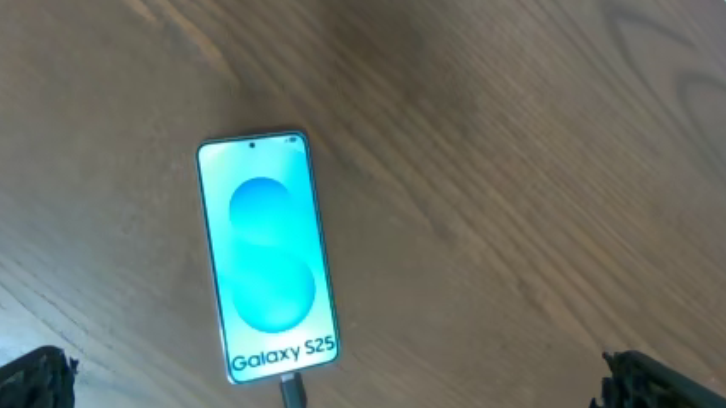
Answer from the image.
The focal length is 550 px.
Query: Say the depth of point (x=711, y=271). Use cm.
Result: Approx. 48.1 cm.
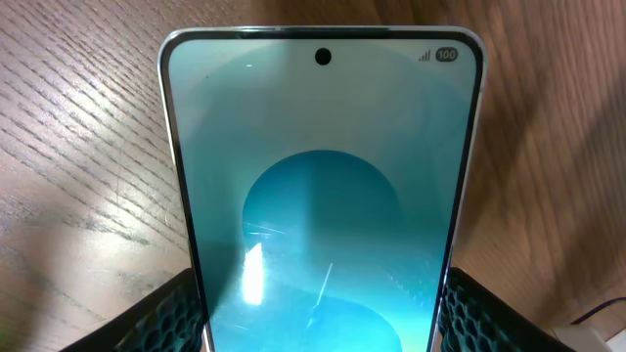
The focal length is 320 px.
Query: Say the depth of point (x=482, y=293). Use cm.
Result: Approx. 8.0 cm.
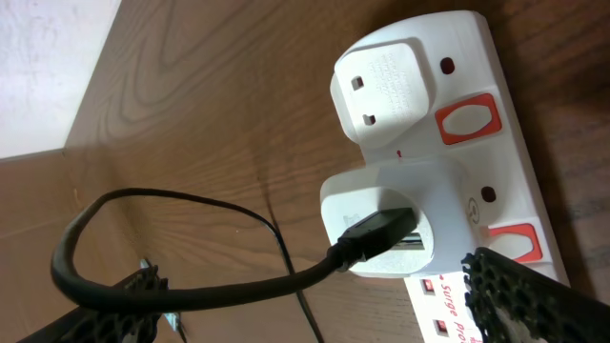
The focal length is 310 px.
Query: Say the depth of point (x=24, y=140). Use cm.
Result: Approx. 80.8 cm.
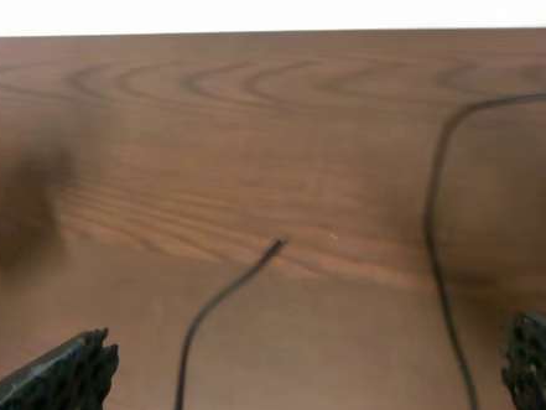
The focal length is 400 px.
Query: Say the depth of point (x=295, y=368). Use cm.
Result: Approx. 33.7 cm.
